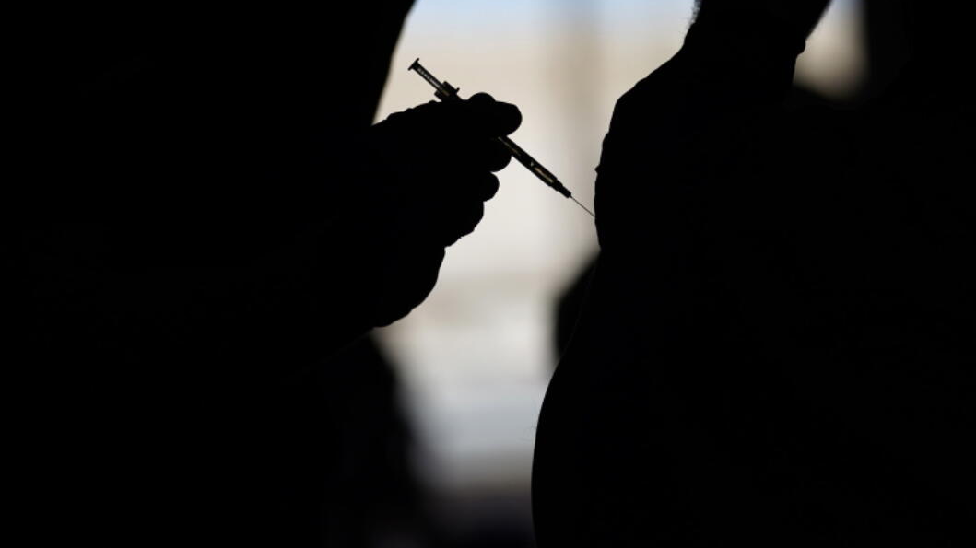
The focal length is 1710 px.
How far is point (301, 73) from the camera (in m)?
0.916
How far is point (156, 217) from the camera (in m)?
0.862
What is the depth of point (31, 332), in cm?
77.7
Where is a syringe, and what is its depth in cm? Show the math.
Location: (508, 143)
Edges: (413, 61), (593, 217)
Span in pixels = √((593 - 413)² + (217 - 61)²) = 238 px
Real span ≈ 12.3 cm
Depth = focal length · real span / span in pixels = 1710 · 12.3 / 238 = 88.4 cm
